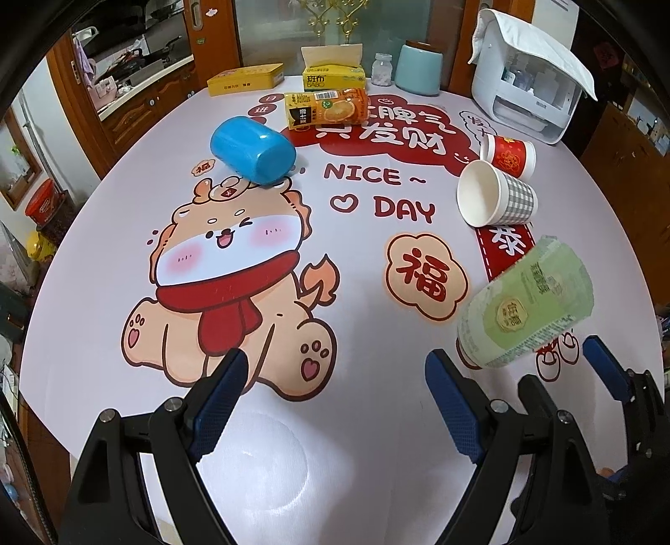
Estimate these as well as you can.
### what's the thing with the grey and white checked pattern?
it's a paper cup lying on its side.

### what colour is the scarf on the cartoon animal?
the scarf is red.

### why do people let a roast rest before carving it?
resting helps the meat hold on to its juices when it's cut.

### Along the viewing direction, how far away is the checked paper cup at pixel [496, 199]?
It's roughly 20.8 centimetres from the lens.

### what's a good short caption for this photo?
gripper over a cheerful round table

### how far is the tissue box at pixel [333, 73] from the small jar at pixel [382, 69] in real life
roughly 13.9 centimetres

